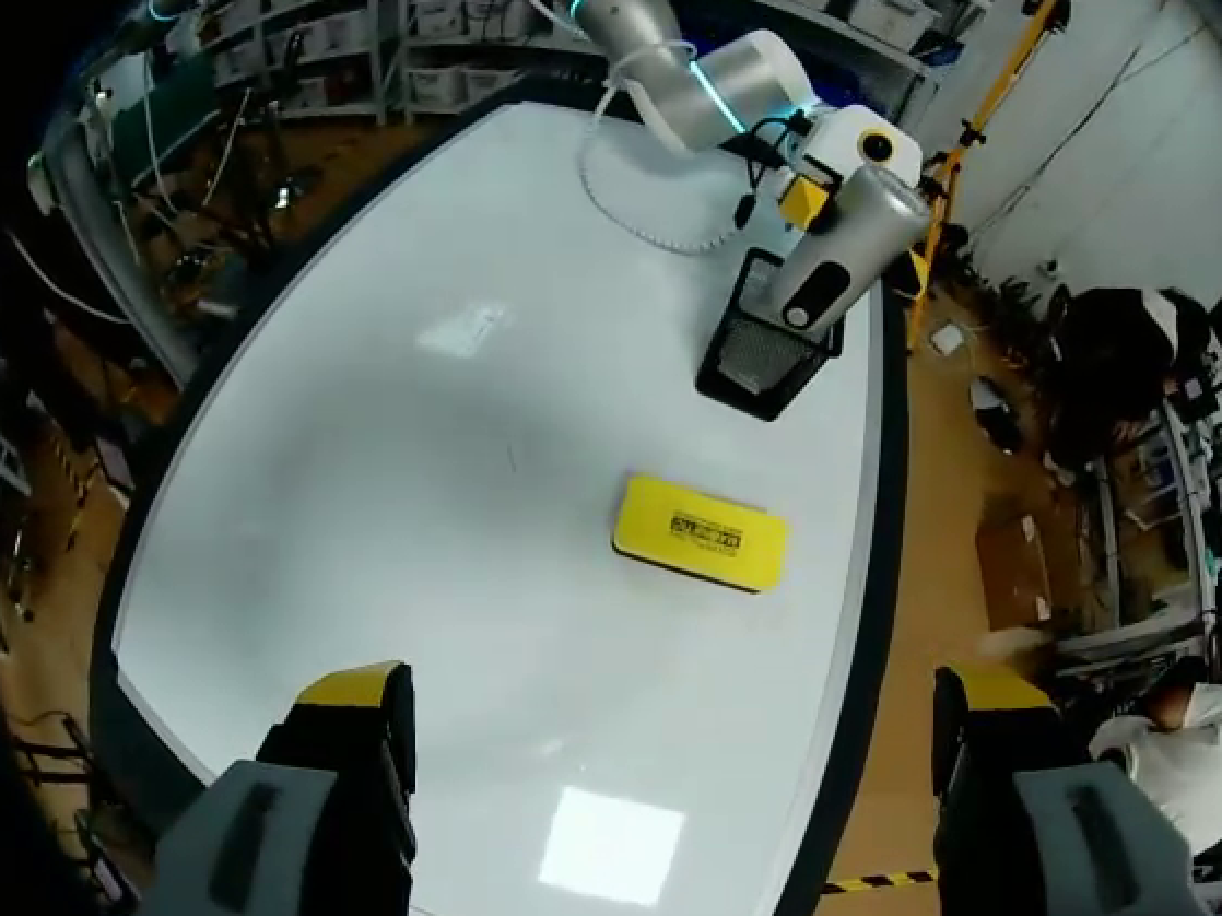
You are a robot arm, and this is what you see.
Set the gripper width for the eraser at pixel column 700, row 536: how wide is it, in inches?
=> Around 2.1 in
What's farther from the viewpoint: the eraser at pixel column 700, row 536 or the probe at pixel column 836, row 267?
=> The eraser
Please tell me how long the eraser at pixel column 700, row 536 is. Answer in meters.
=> Around 0.110 m
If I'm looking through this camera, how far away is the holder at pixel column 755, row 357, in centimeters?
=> Around 30.7 cm
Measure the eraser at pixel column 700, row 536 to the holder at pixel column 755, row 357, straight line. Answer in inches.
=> Around 5.0 in
